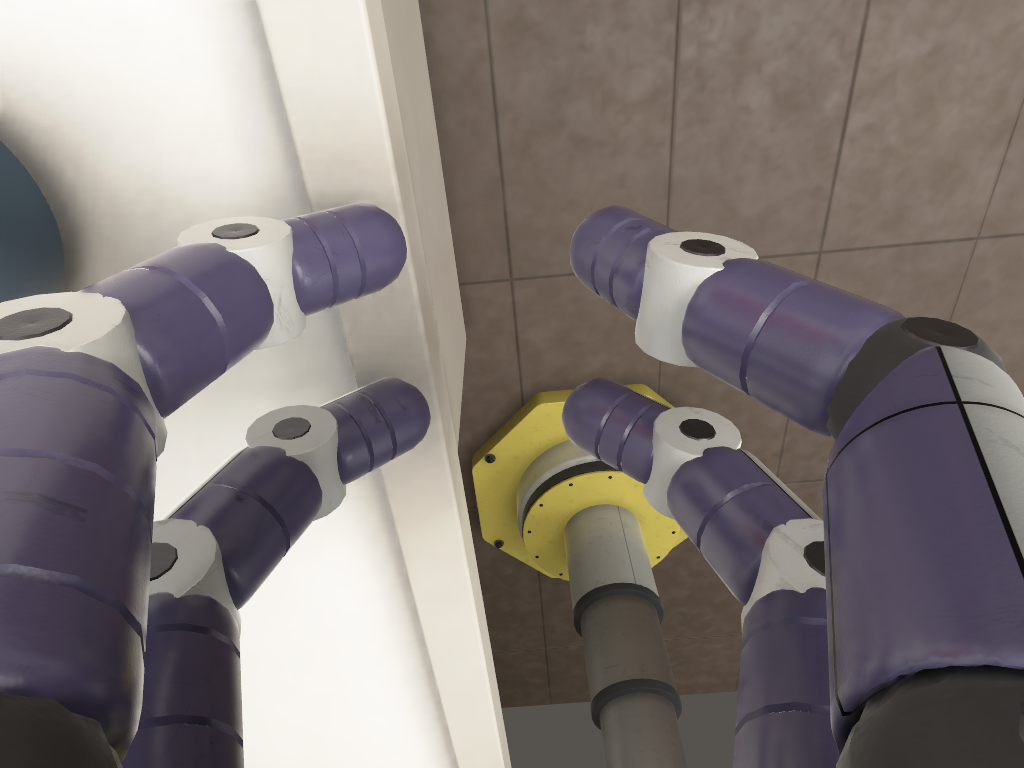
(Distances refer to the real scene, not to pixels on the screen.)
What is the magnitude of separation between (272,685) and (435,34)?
0.959 meters

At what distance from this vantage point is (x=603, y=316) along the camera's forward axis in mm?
1279

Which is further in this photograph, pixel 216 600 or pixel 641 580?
pixel 641 580

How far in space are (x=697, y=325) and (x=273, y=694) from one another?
0.389 metres

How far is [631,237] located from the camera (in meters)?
0.163

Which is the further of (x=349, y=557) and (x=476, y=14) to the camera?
(x=476, y=14)

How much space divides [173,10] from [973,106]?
1.306 m

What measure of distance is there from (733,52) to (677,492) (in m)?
1.066

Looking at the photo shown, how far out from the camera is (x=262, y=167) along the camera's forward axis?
0.734 ft

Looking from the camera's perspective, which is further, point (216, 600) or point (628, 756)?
point (628, 756)

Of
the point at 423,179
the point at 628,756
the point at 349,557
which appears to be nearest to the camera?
the point at 349,557

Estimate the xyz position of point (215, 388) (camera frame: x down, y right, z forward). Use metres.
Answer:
(0.002, -0.130, 0.274)

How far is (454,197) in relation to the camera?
1139mm

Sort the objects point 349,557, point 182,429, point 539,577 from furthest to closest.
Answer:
point 539,577
point 349,557
point 182,429

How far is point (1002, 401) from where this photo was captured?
0.301ft

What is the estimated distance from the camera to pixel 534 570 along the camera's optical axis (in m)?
1.692

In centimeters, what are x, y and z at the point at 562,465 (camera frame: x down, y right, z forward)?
(17.4, 10.8, 133.7)

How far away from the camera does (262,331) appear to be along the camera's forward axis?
0.477ft

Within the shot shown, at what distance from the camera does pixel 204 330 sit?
0.127m

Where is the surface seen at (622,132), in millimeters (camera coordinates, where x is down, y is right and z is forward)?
(-435, 191, 1085)

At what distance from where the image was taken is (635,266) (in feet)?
0.518

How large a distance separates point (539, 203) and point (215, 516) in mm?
1069

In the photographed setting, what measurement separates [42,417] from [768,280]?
0.426 ft
